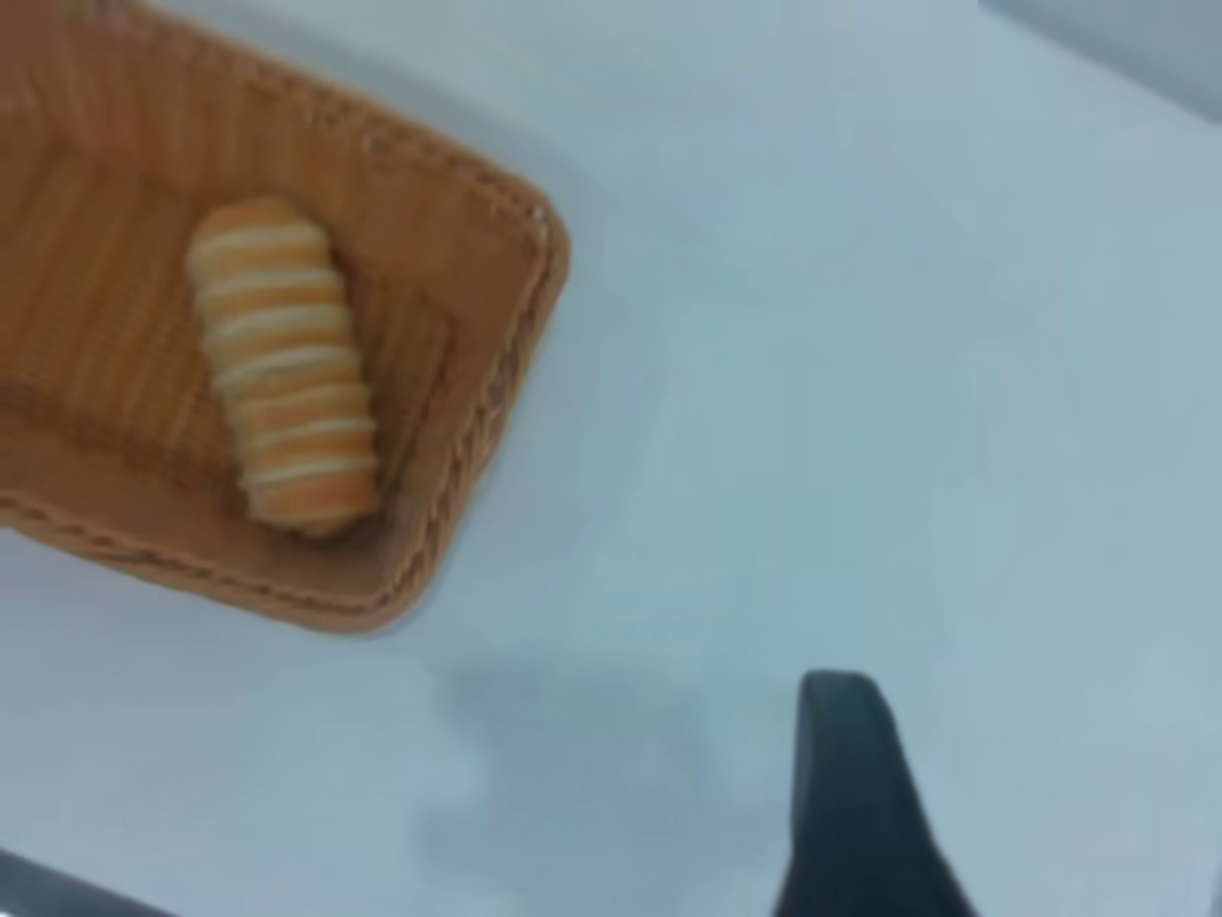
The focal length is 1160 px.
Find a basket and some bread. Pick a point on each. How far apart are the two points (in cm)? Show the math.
Basket: at (476, 381), depth ~ 48.1 cm
Bread: at (285, 362), depth ~ 49.3 cm
Difference across the image ~ 8.2 cm
Depth difference = 49.3 - 48.1 = 1.2 cm
Distance = sqrt(difference across the image**2 + depth difference**2) = sqrt(8.2**2 + 1.2**2) = 8.3 cm
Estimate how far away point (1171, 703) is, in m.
0.590
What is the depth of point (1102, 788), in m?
0.577
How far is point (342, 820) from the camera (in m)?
0.519
